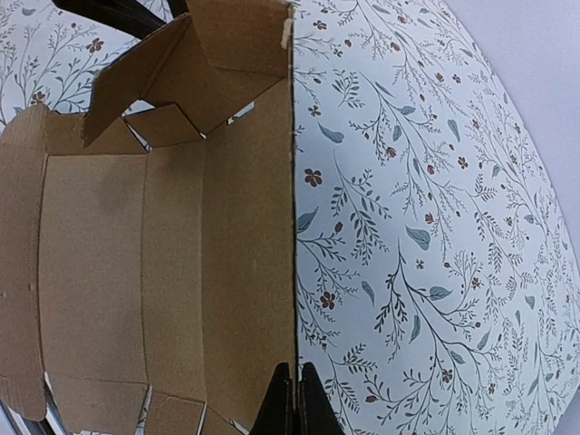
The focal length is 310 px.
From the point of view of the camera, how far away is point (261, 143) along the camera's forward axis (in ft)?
0.453

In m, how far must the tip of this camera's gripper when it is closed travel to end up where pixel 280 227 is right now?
0.056

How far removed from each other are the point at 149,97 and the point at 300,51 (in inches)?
7.84

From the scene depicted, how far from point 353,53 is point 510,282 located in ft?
1.116

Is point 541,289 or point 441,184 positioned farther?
point 541,289

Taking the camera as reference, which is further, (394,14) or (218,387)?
(394,14)

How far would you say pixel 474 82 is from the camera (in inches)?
15.23

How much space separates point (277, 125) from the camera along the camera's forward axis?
12.6 centimetres

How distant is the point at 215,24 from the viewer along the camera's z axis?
10.4cm

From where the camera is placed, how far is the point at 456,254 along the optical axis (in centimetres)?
29.7

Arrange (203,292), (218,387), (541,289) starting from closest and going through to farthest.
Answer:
1. (218,387)
2. (203,292)
3. (541,289)

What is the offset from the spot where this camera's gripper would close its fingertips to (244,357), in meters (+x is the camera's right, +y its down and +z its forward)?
(-0.024, 0.017, 0.047)

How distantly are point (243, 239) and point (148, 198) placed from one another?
94 millimetres

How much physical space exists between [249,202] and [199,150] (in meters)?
0.083

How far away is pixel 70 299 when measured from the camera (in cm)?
17.6

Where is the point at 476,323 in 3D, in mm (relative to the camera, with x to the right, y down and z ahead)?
(205, 120, 287)

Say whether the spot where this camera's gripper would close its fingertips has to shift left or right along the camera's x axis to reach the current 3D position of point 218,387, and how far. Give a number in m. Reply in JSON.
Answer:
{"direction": "left", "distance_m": 0.046}

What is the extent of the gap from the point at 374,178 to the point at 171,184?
0.600 feet

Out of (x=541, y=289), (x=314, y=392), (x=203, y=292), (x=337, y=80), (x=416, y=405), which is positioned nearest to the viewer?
(x=314, y=392)

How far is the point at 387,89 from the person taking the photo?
32.1 centimetres

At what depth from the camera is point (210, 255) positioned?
7.15 inches

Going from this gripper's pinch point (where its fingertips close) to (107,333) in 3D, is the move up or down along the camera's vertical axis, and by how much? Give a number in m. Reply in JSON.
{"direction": "down", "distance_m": 0.030}

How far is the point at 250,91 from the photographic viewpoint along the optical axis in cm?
14.2

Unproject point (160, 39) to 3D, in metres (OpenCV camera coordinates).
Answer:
(-0.061, -0.082, 0.120)

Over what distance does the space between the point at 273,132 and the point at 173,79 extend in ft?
0.223

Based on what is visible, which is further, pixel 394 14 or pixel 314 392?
pixel 394 14

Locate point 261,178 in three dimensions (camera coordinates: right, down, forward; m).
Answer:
(-0.013, -0.016, 0.136)
